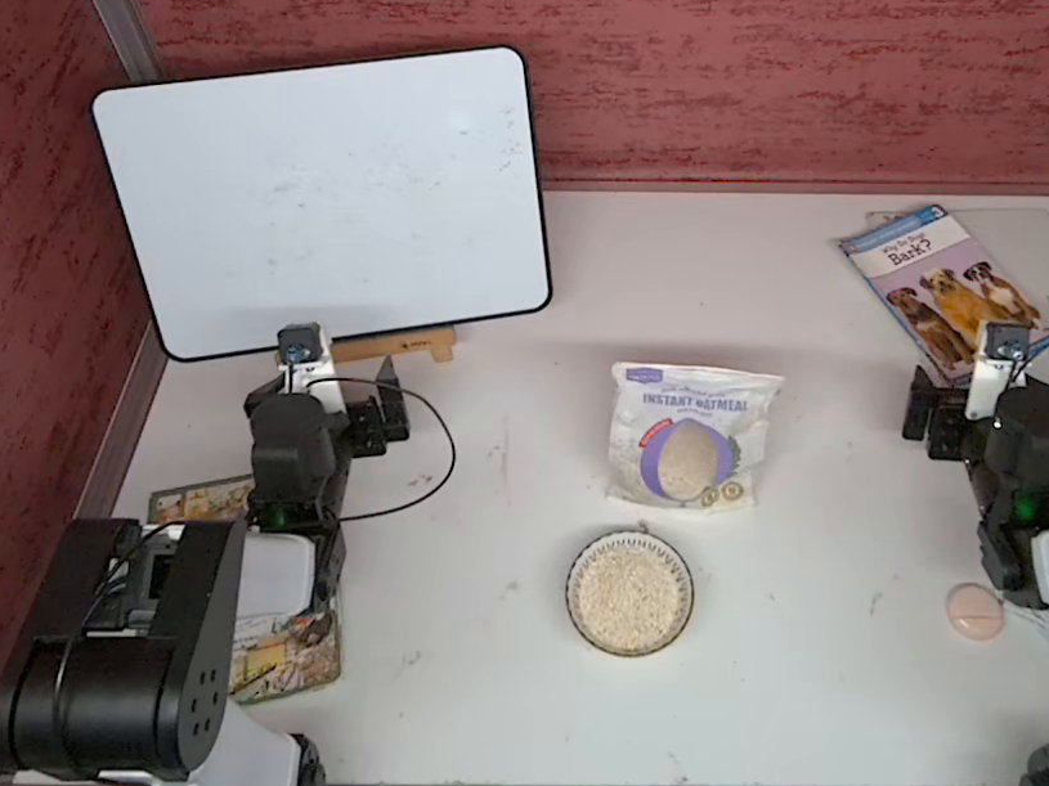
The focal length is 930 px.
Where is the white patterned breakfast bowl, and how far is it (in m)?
(631, 592), 0.839 m
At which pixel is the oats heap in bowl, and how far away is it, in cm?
(630, 592), 83.9 cm
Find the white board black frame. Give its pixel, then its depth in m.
(274, 207), 0.946 m
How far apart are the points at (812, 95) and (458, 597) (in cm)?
71.5
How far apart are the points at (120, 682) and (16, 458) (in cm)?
54.8
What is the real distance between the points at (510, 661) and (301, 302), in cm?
41.7
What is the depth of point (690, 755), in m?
0.809
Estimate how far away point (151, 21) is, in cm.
107.4
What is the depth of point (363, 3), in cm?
105.9
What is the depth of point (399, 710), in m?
0.828
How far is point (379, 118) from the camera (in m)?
0.921
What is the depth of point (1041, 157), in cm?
123.2
